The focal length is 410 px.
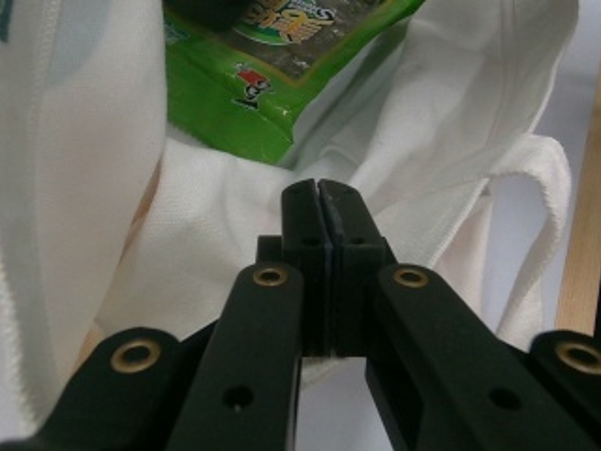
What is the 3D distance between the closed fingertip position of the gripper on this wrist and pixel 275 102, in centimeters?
7.9

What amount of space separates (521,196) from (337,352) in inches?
6.62

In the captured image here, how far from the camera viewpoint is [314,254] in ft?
0.28

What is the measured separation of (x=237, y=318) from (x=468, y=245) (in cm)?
14.9

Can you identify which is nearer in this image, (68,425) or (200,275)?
(68,425)

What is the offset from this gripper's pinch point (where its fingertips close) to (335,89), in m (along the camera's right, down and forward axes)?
(0.015, -0.063, 0.095)

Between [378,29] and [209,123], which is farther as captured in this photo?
[378,29]

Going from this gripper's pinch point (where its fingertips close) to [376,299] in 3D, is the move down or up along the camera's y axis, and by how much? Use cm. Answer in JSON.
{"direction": "down", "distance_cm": 1.9}

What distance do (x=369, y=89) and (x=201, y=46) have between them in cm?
8.4

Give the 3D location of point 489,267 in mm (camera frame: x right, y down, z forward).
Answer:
(87, 19, 190)

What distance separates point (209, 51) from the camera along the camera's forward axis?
178 millimetres

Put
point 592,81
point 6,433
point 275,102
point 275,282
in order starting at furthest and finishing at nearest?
point 592,81 → point 275,102 → point 6,433 → point 275,282

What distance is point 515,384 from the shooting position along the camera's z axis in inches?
2.11

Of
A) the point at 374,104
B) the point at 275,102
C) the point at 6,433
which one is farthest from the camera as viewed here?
the point at 374,104

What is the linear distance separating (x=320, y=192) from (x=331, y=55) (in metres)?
0.10

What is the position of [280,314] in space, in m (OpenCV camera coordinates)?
(-0.003, 0.015, 0.068)

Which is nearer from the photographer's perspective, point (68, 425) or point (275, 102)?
point (68, 425)

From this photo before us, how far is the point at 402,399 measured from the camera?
7.1 centimetres

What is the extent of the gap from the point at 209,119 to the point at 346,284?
0.12 meters

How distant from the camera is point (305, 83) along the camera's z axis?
18.0 cm

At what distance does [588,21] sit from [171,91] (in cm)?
30.6

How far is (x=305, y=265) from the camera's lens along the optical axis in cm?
8.7

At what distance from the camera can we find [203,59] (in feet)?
0.57

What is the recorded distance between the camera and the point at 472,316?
0.07 metres

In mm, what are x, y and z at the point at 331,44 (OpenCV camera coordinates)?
(15, -88, 197)

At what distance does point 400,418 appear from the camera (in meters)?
0.07

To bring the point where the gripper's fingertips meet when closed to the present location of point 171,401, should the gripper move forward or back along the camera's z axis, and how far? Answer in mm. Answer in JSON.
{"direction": "back", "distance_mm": 51}
